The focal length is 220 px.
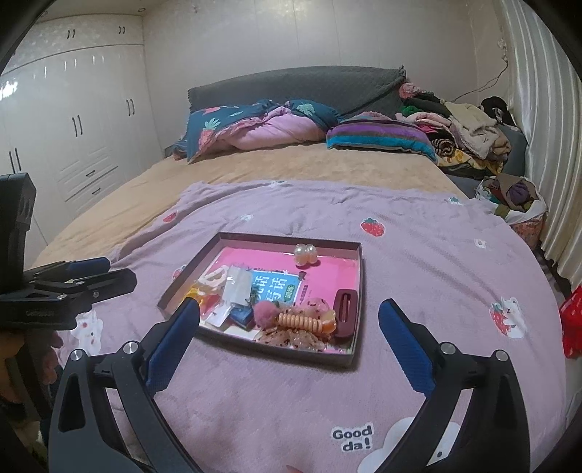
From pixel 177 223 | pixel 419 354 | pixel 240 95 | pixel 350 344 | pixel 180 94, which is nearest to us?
pixel 419 354

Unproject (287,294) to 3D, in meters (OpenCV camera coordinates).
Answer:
(-0.002, 0.090, 0.355)

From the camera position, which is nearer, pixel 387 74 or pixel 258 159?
pixel 258 159

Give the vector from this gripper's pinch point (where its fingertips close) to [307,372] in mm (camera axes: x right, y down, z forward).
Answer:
(22, 129, 113)

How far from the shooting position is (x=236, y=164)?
1067 mm

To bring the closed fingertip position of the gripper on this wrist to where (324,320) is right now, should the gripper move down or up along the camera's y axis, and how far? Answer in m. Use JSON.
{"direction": "down", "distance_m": 0.069}

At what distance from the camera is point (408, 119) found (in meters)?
1.294

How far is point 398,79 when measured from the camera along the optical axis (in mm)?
1422

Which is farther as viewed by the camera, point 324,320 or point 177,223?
point 177,223

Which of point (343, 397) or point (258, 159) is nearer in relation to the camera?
point (343, 397)

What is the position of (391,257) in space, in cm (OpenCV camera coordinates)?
(19.5, 3.5, 39.5)

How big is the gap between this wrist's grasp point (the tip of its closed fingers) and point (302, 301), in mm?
220

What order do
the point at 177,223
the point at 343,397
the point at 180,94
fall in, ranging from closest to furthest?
the point at 343,397 → the point at 177,223 → the point at 180,94

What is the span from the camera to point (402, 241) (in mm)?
428

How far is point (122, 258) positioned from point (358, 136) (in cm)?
116.3

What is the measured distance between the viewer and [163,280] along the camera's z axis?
40.2 cm

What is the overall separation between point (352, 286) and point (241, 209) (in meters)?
0.379

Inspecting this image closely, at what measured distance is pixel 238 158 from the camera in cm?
118.2

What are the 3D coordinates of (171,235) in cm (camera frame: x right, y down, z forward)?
(-29.8, -0.9, 51.4)

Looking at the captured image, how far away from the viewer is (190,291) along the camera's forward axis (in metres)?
0.349

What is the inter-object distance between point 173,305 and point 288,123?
3.959 ft

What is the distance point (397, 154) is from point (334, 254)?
0.884 m

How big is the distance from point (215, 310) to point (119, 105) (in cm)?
277.4

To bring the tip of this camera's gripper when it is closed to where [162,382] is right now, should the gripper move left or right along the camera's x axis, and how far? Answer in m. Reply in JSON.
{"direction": "left", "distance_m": 0.050}

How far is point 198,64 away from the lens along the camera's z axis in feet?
5.864

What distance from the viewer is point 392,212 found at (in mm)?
529

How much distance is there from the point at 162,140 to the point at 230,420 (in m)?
3.113
